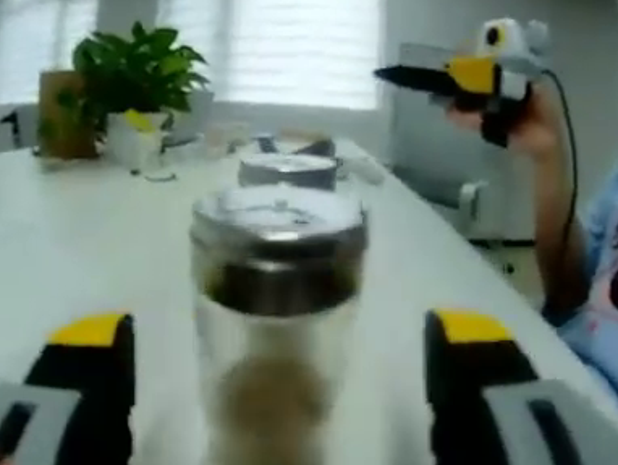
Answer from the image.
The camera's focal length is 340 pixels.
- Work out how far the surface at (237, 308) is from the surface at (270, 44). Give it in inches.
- about 94.3 in
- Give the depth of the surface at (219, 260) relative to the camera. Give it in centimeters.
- about 8.1 cm
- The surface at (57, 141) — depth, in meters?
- about 0.719 m
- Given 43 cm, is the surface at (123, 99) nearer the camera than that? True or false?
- false
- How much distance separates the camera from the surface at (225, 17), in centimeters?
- about 201.8 cm
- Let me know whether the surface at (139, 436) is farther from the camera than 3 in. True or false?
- true
